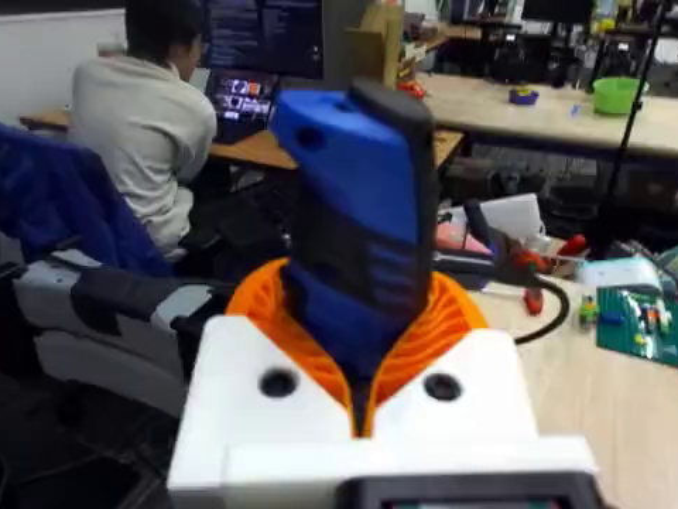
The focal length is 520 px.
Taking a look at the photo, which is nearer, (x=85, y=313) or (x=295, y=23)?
(x=85, y=313)

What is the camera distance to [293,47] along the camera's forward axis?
185.3 cm

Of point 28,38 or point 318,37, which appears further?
point 28,38

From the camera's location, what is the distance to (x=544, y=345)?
2.329 ft

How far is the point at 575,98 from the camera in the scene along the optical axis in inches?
98.71

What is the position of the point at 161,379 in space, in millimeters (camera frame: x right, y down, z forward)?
(-154, 108, 451)

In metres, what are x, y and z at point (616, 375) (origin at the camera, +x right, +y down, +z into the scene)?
(0.353, 0.154, 0.657)

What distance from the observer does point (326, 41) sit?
1.900 meters

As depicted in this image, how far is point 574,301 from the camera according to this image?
797 mm

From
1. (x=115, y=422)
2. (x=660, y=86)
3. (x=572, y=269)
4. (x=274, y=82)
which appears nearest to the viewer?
(x=572, y=269)

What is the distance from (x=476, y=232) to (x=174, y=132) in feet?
2.821

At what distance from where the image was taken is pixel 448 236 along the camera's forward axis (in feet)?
3.429

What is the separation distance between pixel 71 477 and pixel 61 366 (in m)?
1.253

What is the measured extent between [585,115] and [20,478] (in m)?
2.451

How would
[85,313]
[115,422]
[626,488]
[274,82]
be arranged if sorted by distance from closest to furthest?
1. [85,313]
2. [626,488]
3. [115,422]
4. [274,82]

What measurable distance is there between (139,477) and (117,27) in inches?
77.46

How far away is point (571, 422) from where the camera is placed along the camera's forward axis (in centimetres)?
58.9

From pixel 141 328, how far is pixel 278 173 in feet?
3.969

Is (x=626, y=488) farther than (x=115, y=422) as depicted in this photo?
No

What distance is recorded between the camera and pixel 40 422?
1669 millimetres

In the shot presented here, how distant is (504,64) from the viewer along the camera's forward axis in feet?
8.900

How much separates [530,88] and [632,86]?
51.8 cm

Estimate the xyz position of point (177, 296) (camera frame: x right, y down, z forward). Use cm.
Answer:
(-13.2, 3.4, 42.5)
